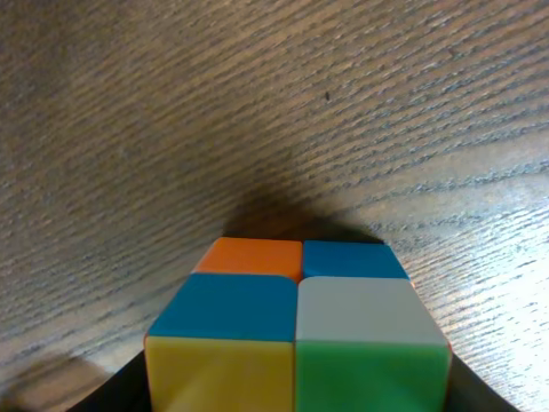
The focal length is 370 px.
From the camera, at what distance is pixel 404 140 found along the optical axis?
0.10 metres

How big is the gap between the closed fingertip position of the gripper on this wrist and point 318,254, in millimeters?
24

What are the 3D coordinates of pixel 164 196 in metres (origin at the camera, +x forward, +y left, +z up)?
(0.111, 0.033, 0.003)

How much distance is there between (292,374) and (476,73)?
8.6 centimetres

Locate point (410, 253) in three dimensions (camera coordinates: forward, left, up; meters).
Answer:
(0.106, -0.039, -0.014)

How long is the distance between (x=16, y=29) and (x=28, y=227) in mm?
58

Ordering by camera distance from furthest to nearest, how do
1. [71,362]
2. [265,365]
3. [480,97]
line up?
1. [71,362]
2. [480,97]
3. [265,365]

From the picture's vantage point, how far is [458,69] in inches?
3.71

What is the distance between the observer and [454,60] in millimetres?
94

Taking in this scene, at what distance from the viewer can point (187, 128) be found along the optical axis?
10.6 centimetres

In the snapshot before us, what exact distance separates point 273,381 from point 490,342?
0.08 metres

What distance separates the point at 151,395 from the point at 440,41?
10.2 centimetres

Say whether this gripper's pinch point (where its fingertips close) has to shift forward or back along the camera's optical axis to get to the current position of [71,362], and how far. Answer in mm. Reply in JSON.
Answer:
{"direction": "forward", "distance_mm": 33}

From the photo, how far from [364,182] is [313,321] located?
1.92 inches

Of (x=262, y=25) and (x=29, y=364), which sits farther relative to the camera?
(x=29, y=364)

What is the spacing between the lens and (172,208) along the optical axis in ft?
0.37

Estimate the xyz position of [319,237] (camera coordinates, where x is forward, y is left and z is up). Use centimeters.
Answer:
(10.8, -1.3, -0.9)

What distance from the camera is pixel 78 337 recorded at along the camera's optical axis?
0.12 m

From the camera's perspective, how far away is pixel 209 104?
0.340 feet

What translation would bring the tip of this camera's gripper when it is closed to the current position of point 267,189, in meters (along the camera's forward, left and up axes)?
(0.012, 0.004, 0.039)

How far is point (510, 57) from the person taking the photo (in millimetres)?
92

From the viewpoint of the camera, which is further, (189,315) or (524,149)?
(524,149)

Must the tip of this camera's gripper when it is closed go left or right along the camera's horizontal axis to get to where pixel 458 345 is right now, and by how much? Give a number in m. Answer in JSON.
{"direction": "right", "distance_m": 0.054}

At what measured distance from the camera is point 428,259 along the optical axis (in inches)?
4.18

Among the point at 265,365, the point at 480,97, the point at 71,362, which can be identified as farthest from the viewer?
the point at 71,362

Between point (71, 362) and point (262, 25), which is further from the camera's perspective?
point (71, 362)

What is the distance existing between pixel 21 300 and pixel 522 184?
0.16 meters
